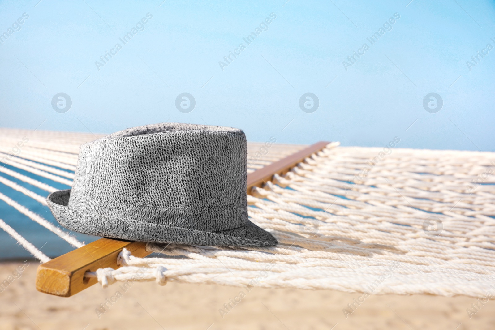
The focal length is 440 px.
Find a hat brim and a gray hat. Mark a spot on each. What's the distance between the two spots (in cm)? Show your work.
Hat brim: at (155, 230), depth ~ 53.8 cm
Gray hat: at (162, 188), depth ~ 52.9 cm
Gap across the image ~ 5.3 cm
Depth gap = 53.8 - 52.9 = 0.9 cm
Distance = sqrt(gap across the image**2 + depth gap**2) = sqrt(5.3**2 + 0.9**2) = 5.4 cm
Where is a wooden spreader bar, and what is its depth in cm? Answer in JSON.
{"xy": [109, 250], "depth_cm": 53.9}
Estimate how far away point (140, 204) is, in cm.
53.0
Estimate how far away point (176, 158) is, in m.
0.526
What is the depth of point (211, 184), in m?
0.546
